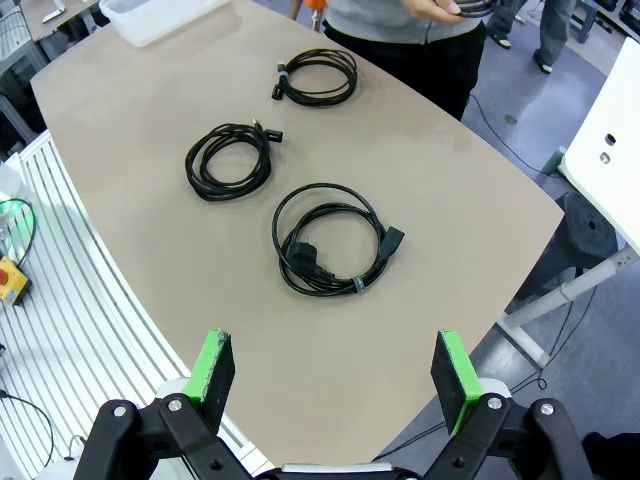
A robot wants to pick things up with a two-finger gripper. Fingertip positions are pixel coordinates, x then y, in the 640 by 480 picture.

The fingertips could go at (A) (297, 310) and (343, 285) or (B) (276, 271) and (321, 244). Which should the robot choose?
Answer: B

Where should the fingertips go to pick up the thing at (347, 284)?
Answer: [[266, 256], [326, 249]]

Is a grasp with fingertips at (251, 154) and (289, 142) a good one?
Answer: Yes

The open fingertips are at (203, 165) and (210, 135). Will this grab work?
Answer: No

